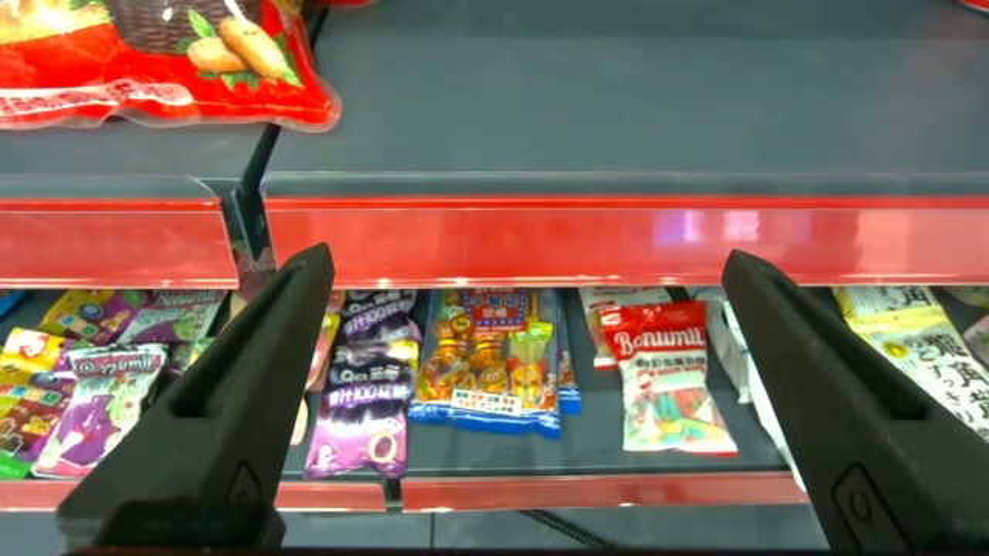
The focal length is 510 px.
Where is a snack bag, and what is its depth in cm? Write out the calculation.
Position in the image: (654, 332)
Edge pixels: (655, 304), (680, 449)
Span in the image = sqrt((680 - 655)^2 + (449 - 304)^2) = 147 px
Real span: about 16.7 cm
Distance = focal length * real span / span in the image = 510 * 16.7 / 147 = 57.9 cm
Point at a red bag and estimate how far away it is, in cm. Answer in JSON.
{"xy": [166, 62], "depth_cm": 21.4}
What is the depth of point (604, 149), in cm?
21.5
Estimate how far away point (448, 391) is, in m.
0.54
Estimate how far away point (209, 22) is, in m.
0.21
